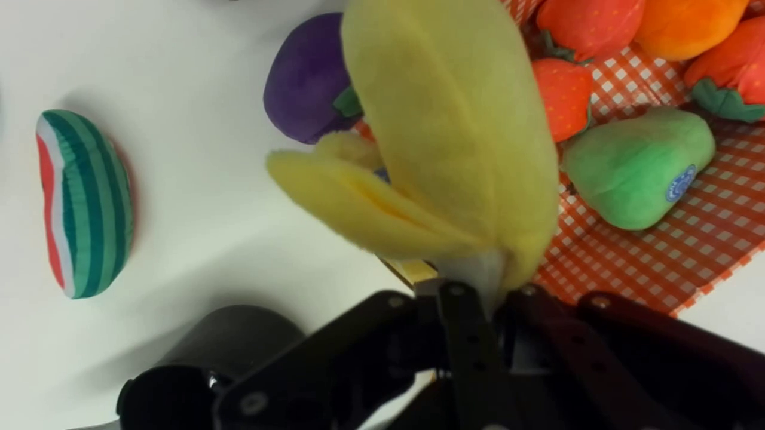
Q1. depth relative to the camera, the banana plushy vs the green plush at (x=633, y=160): farther or closer?
A1. Closer

Q2. Judging by the photo, is the purple eggplant more to the left or more to the right than the banana plushy?
A2. Left

Q3. Is the measured width of the green plush at (x=633, y=160) below 4.6 centimeters? Write 1 for yes and 0 for no.
A3. 0

Q4. quick depth q: does the purple eggplant need to go farther from the cam or closer to the cam to get to the banana plushy?
A4. Closer

Q5. relative to the banana plushy, is the green plush at (x=633, y=160) left or right in the picture?
A5. Right

Q6. Would you say the banana plushy is closer to the viewer than the watermelon plush at (x=86, y=184), or farther from the viewer?
A6. Closer

Q7. The green plush at (x=633, y=160) stays where it is. Does the watermelon plush at (x=86, y=184) need to be moved left or right to reach it?
A7. Right

Q8. Relative to the purple eggplant, is the watermelon plush at (x=86, y=184) up or down in the image?
A8. Down

